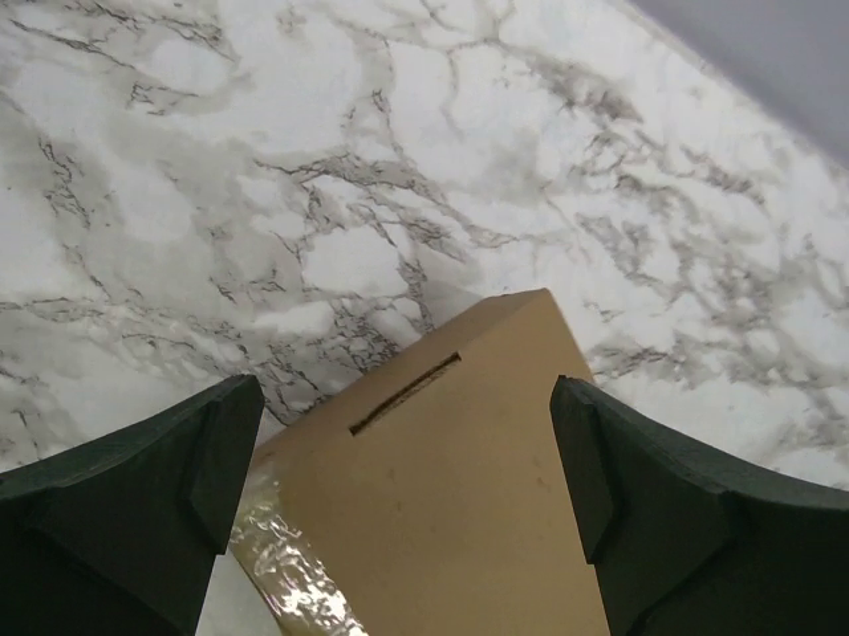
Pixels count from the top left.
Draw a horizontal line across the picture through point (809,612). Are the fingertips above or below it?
above
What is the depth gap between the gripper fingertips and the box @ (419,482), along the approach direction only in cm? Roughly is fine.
1
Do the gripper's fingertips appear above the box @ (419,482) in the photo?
yes
